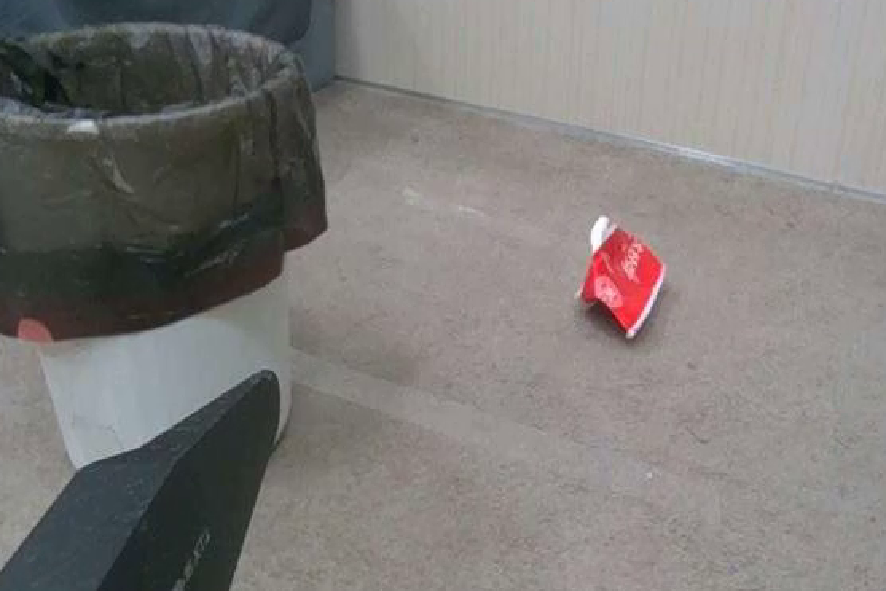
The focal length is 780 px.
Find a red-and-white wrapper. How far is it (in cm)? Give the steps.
Position in the image: (623, 281)
Edge pixels: (600, 302), (640, 241)
Apparent size = sqrt((640 - 600)^2 + (302 - 241)^2) = 73 px
True size: about 9.1 cm
Depth = focal length * true size / apparent size = 780 * 9.1 / 73 = 97.2 cm
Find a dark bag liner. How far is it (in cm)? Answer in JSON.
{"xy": [134, 161], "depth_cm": 53.1}
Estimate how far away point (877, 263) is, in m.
1.15
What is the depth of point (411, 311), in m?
0.92
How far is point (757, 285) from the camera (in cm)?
106.1
